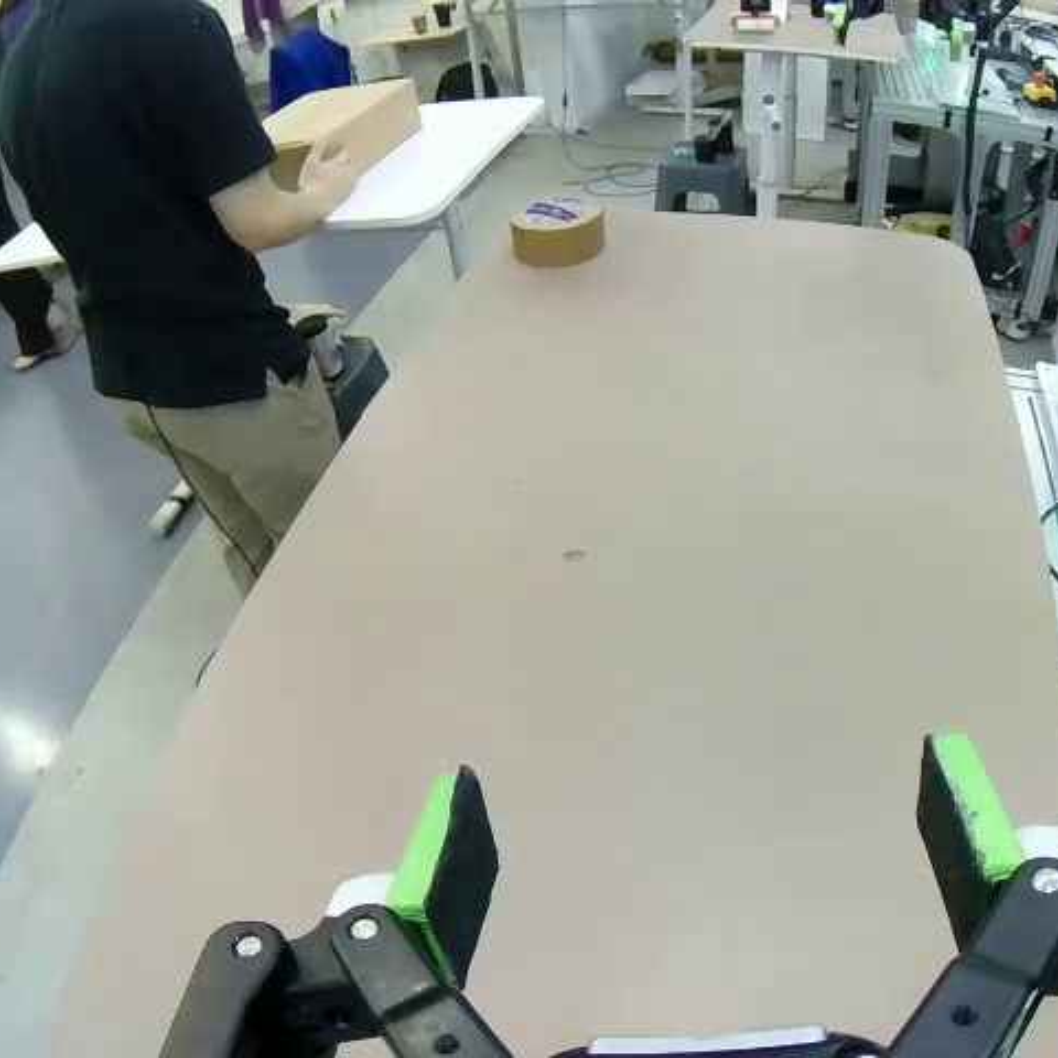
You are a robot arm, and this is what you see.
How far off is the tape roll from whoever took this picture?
852 millimeters

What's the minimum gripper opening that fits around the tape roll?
107 millimeters

